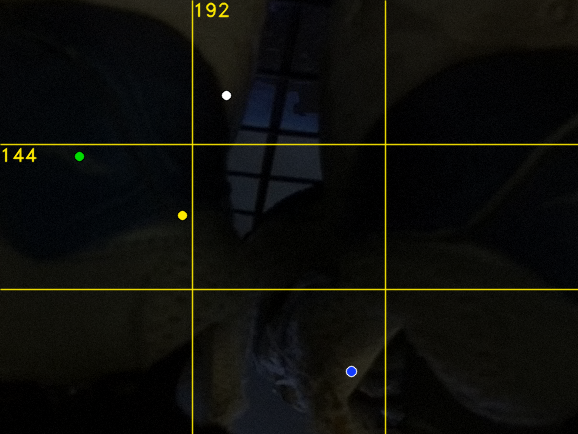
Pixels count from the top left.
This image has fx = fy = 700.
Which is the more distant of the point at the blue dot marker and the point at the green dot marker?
The point at the blue dot marker.
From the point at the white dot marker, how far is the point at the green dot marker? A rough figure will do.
4 centimetres.
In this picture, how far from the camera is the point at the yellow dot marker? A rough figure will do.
13 centimetres.
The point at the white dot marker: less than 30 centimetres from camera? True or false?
True.
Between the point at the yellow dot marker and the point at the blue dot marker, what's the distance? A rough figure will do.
7 centimetres.
